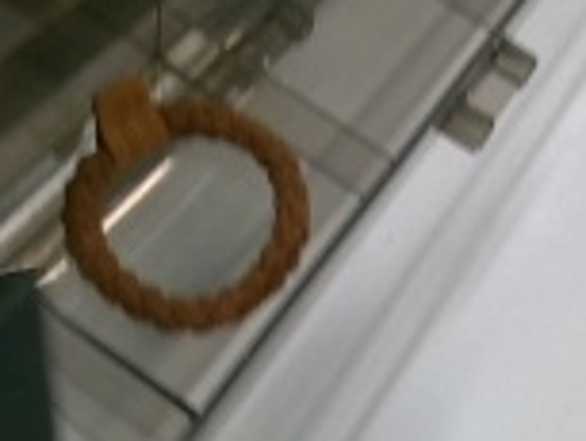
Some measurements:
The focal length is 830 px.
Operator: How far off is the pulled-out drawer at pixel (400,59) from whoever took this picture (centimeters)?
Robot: Approx. 26.7 centimeters
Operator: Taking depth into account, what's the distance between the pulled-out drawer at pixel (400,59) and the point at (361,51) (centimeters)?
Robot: Approx. 1.3 centimeters
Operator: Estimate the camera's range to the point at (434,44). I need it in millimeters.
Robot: Approx. 272 millimeters
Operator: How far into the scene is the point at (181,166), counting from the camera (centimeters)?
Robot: Approx. 23.4 centimeters
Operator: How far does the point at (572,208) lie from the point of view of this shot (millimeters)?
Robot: Approx. 244 millimeters
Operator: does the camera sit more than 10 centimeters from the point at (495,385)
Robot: Yep
